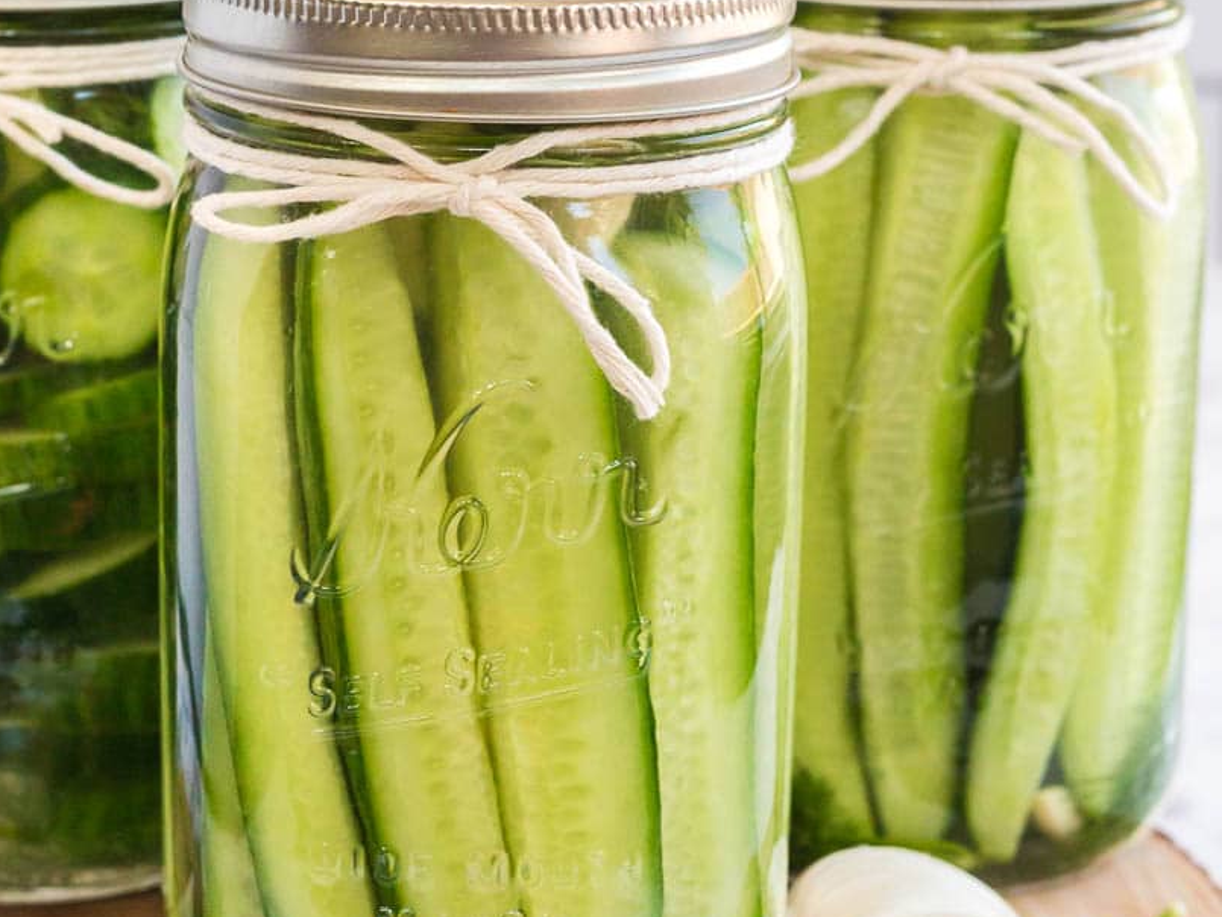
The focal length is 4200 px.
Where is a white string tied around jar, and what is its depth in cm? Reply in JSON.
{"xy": [480, 199], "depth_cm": 59.6}
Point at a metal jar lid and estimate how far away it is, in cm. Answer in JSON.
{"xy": [489, 22], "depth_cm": 59.0}
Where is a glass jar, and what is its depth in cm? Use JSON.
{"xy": [483, 536], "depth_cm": 61.0}
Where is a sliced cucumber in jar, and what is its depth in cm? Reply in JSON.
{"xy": [283, 688], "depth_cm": 62.5}
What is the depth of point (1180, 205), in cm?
71.0
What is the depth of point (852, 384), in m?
0.70
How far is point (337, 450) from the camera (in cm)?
61.1
